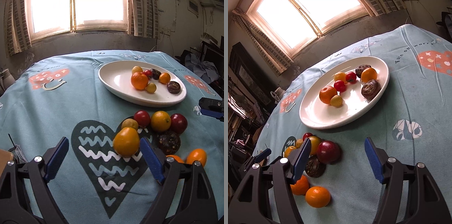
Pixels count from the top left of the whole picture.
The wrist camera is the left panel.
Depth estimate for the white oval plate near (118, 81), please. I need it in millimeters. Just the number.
291
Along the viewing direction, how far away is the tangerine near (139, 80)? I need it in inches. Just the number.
9.6
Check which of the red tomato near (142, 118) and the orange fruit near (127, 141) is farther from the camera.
red tomato
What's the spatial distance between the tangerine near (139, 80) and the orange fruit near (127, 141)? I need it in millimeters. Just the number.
166
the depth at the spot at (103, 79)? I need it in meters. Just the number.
0.261
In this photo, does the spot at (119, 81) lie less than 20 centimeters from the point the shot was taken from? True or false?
False
